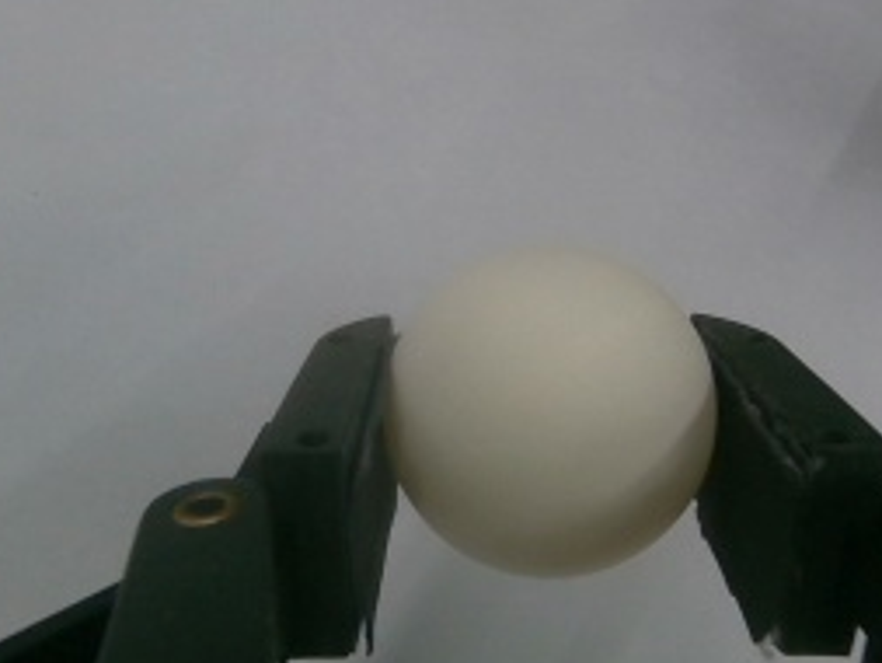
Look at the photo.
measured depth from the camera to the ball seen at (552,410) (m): 0.070
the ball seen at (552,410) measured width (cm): 3.3
